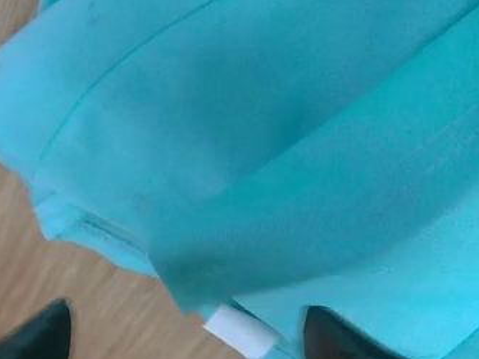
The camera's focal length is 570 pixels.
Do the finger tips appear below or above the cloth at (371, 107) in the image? In the image, the finger tips are below the cloth at (371, 107).
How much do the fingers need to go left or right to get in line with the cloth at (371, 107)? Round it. The lateral shift required before the jaws line up with the cloth at (371, 107) is 5cm right.
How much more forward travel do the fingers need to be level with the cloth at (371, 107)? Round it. Moving straight along its axis, the tool tip reaches the level of the cloth at (371, 107) after 5cm.
